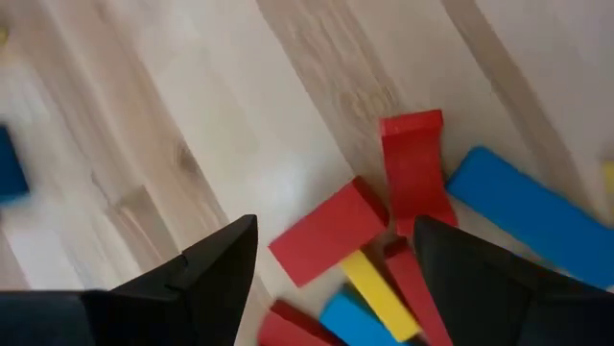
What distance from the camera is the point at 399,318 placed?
17.2cm

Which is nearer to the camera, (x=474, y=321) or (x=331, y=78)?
(x=474, y=321)

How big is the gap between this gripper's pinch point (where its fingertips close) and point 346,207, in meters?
0.055

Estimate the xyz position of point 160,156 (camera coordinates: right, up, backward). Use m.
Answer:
(-0.104, 0.014, -0.217)

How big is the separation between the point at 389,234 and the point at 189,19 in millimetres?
190

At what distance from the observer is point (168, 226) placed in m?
0.220

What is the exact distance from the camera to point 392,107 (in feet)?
0.606

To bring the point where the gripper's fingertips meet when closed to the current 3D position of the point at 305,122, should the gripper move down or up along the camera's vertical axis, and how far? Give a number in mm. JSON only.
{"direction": "up", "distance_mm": 53}

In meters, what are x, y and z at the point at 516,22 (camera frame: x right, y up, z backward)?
(0.114, 0.084, -0.169)

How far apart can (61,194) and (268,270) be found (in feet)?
0.561

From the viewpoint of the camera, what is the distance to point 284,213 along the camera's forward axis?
0.203 meters

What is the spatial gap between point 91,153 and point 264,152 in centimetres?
13.4

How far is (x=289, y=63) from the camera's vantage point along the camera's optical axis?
0.194 meters

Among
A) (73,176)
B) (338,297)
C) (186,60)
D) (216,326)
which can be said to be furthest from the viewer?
(73,176)

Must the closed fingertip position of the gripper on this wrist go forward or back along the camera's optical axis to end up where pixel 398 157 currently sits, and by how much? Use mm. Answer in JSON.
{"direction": "forward", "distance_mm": 53}

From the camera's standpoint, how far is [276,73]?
196mm

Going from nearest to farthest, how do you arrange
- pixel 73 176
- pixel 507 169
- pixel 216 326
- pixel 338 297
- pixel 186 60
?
1. pixel 216 326
2. pixel 507 169
3. pixel 338 297
4. pixel 186 60
5. pixel 73 176

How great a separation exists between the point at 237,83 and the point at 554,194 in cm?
19.2

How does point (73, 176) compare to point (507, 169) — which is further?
point (73, 176)

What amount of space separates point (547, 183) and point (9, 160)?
1.208 ft

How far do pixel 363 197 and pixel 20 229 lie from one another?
27.3 centimetres

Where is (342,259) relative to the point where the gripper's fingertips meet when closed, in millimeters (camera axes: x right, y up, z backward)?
(8, -26, -60)

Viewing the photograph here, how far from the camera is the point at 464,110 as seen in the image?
6.98 inches

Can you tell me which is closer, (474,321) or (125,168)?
(474,321)

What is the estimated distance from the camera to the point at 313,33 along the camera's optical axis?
0.190 m

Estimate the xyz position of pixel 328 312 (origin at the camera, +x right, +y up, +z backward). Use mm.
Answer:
(11, -83, -188)

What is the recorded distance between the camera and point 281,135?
0.653 feet
